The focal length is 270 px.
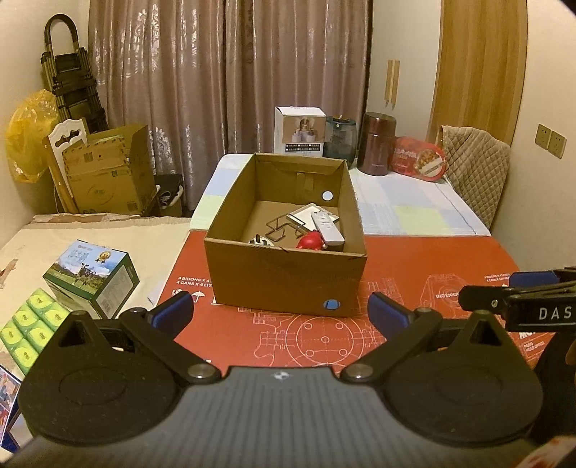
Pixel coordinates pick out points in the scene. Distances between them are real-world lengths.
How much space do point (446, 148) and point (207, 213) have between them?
2.795 ft

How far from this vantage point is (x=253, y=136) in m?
1.67

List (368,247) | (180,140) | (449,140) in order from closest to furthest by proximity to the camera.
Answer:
(368,247) → (449,140) → (180,140)

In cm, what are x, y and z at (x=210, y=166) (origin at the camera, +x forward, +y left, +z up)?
(183.0, 49.8, 43.8)

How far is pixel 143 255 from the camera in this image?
88.9 centimetres

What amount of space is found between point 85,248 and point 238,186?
0.62m

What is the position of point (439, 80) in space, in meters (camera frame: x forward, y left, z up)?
(0.738, -0.575, 0.536)

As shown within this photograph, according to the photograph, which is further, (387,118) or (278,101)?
(278,101)

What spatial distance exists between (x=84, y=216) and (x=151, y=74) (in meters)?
1.00

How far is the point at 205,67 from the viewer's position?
1419mm

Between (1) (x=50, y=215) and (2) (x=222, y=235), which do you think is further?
(1) (x=50, y=215)

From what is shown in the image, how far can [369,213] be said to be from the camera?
647 millimetres

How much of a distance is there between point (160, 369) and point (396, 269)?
503mm

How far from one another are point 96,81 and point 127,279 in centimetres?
164.6

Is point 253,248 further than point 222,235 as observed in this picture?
No

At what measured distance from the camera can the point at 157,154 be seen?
5.748ft

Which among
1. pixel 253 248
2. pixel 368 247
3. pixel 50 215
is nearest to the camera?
pixel 253 248

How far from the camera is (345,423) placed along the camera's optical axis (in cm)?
4.2

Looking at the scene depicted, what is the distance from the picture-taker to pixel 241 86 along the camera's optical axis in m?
1.46

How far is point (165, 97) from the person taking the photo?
4.933ft

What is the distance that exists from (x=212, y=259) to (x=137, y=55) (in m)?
1.73

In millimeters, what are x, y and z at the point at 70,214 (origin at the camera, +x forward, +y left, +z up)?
(1080, 1094, 74)

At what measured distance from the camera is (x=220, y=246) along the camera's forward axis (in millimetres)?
339
